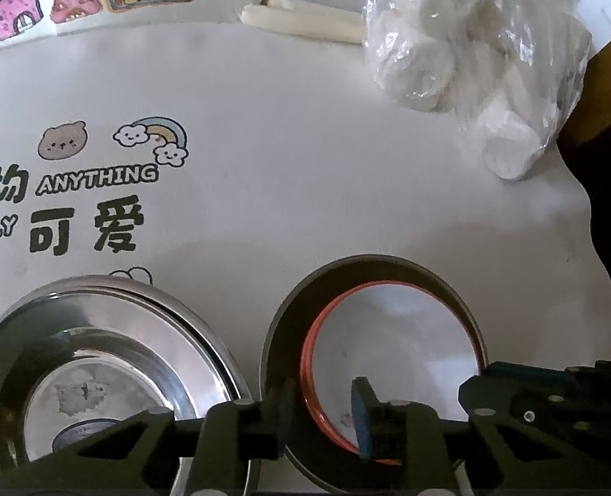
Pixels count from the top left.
**Question:** With the red-rimmed white bowl at 392,352 as zero, what's the depth of pixel 121,22?
**Answer:** 10.1cm farther.

**Question:** what is distance of the steel plate at 6,352 to the camera
**Answer:** I'd say 15.9cm.

**Question:** How much deeper does pixel 514,98 sit in the image than the steel bowl at 2,377?
**Answer:** Something like 10.7cm.

**Question:** Checking: how far is pixel 298,435 from my camera right now?
**Answer:** Approximately 15.9cm.

**Question:** Which is at a greater distance from the camera, pixel 211,435 or pixel 352,17?
**Answer:** Looks like pixel 352,17.

